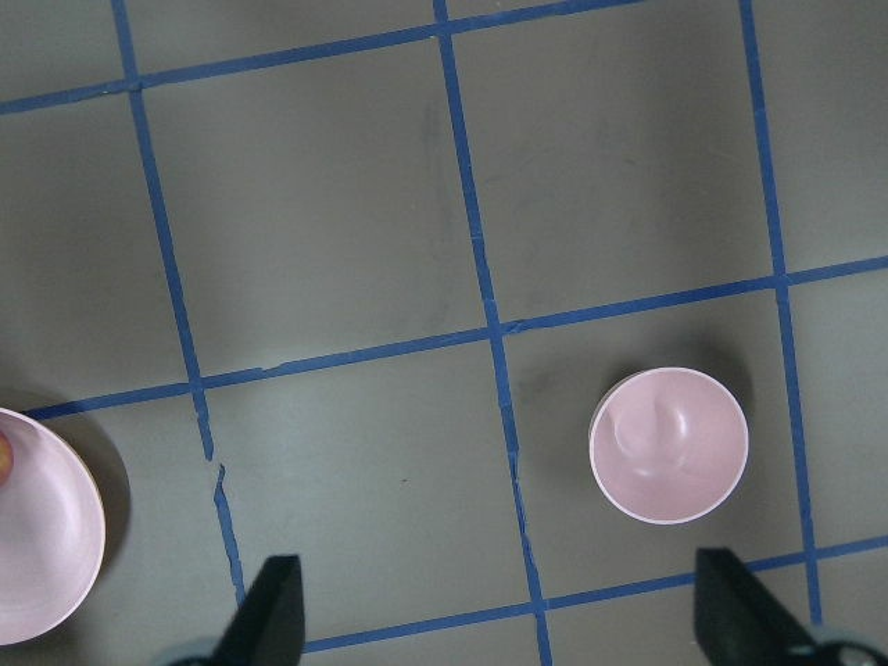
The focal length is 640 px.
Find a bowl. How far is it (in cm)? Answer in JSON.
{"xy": [668, 430], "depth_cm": 53.2}
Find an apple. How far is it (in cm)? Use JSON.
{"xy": [4, 443], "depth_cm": 50.5}
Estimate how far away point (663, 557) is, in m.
0.548
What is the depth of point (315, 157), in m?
0.503
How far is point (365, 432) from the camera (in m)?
0.528
